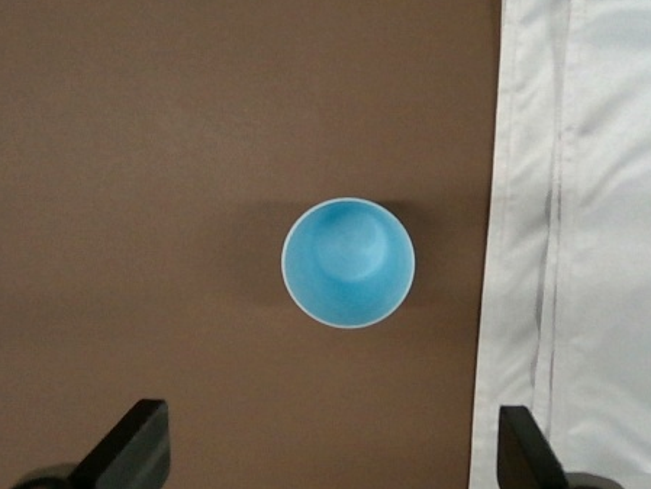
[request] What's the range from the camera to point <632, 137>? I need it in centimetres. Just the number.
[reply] 38.3
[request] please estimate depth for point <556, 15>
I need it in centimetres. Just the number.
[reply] 37.5
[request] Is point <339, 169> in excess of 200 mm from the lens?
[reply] Yes.
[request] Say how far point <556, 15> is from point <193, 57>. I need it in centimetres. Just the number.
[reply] 25.8
